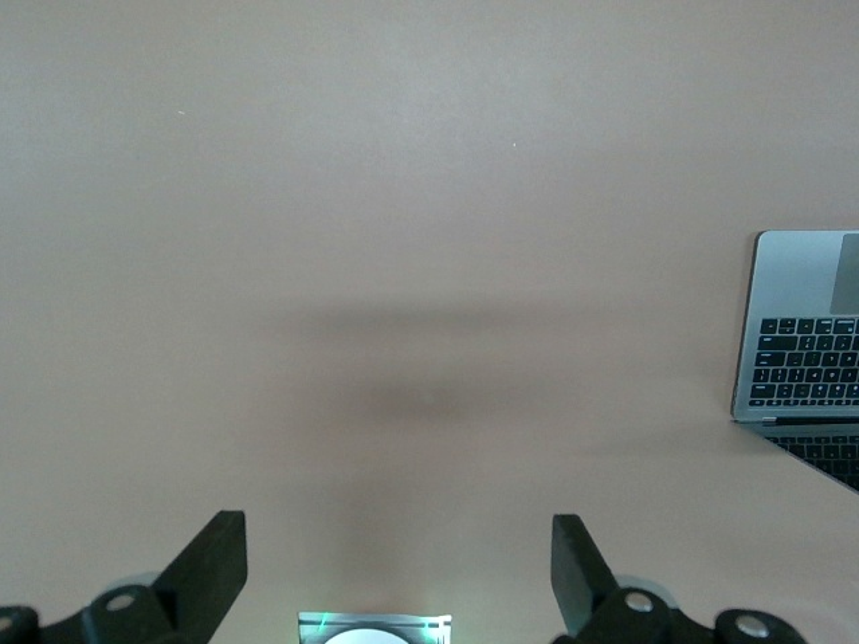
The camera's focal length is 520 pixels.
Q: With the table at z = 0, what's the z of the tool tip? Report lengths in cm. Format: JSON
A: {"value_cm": 39.8}
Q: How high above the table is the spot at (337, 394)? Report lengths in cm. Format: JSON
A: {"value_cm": 0.0}
